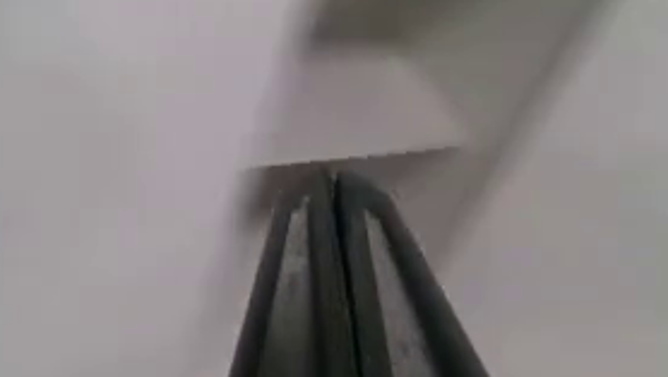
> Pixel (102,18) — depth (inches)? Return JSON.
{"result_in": 12}
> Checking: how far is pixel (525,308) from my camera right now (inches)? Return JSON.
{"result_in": 25}
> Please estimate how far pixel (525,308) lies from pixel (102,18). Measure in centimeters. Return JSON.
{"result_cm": 43}
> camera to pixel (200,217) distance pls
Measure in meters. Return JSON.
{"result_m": 0.39}
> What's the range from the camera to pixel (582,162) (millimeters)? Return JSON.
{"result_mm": 543}
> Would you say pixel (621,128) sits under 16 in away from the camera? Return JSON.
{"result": false}
